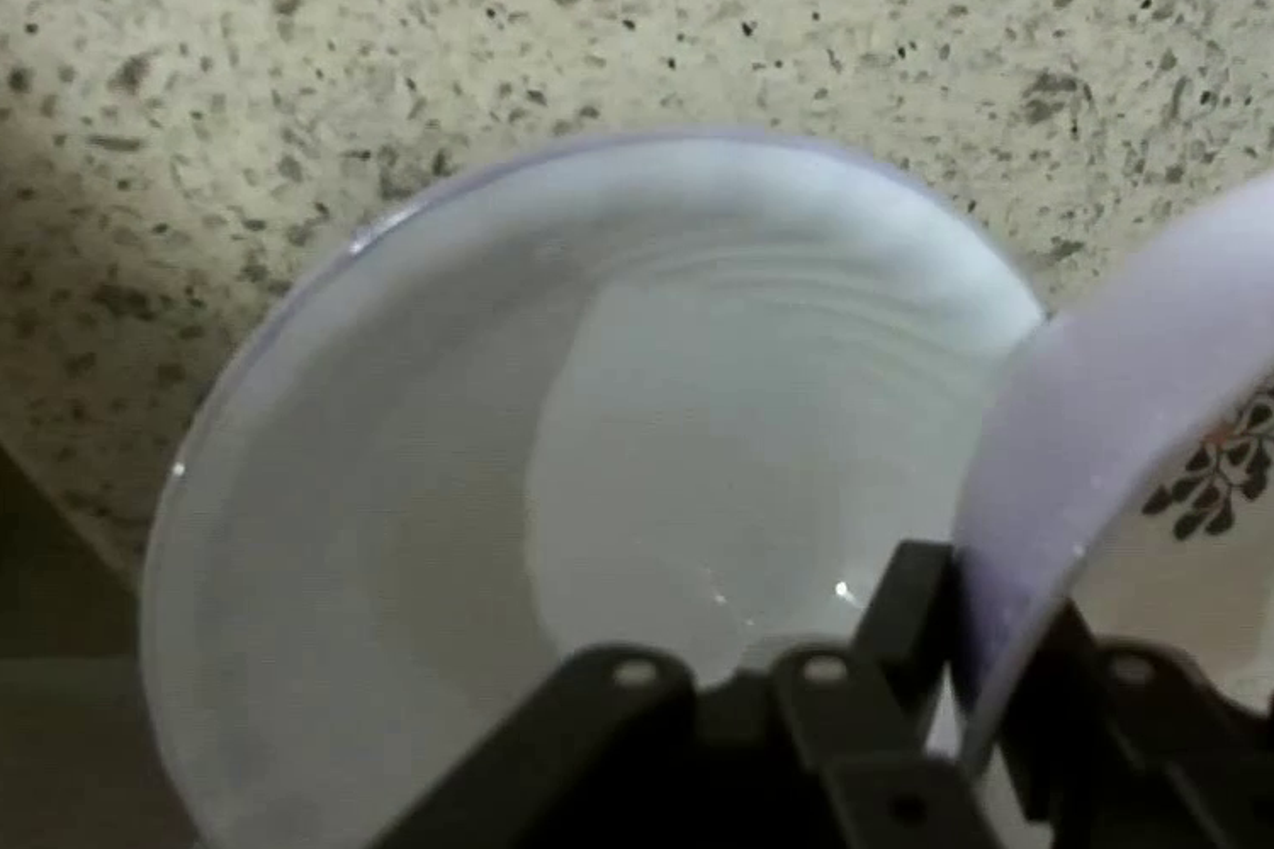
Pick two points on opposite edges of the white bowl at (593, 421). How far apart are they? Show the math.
Actual span ~ 16.0 cm
Opposite edges: (144, 660), (982, 238)
Span in the image = sqrt((982 - 144)**2 + (660 - 238)**2) = 938 px
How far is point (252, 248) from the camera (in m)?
0.222
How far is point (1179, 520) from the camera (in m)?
0.190
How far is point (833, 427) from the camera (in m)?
0.264
